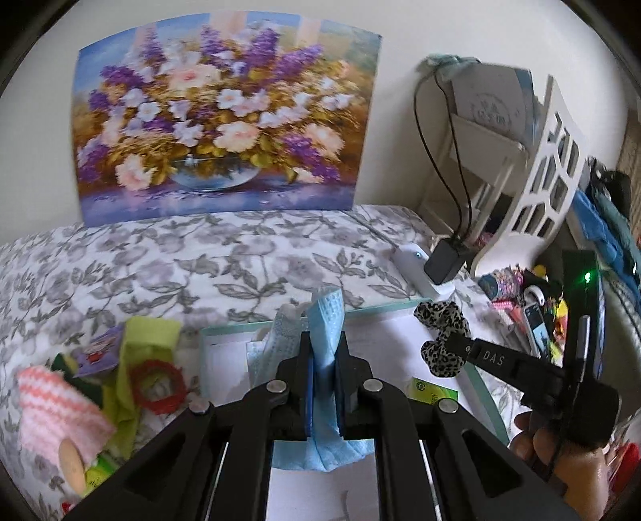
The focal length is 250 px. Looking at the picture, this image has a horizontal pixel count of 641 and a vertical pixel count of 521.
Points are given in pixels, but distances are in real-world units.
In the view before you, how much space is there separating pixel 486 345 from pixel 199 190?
18.57 inches

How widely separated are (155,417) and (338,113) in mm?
528

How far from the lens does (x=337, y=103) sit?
0.37m

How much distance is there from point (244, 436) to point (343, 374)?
0.04 metres

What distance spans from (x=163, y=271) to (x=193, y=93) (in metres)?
0.30

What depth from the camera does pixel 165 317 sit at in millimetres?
257

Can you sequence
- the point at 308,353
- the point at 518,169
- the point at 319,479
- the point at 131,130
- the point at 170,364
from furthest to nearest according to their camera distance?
the point at 518,169 > the point at 131,130 > the point at 170,364 > the point at 319,479 > the point at 308,353

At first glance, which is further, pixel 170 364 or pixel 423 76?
pixel 423 76

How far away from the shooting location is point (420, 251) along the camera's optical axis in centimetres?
40.4

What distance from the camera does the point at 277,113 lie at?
359mm

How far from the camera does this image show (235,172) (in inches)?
15.81

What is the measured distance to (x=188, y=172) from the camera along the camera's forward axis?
37.1 cm

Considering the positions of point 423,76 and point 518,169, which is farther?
point 423,76

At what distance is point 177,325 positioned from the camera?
0.794 feet

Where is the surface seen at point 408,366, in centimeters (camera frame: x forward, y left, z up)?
(26.9, -10.7, -10.9)

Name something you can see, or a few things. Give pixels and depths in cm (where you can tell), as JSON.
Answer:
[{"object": "red ring", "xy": [158, 385]}, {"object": "pink striped knit", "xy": [56, 413]}, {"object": "light blue face mask", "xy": [329, 321], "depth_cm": 10.6}, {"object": "flower painting", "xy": [216, 120], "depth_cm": 33.4}]

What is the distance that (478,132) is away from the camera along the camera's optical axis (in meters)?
0.41

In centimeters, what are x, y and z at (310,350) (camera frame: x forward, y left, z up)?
(10.4, 0.4, -3.2)
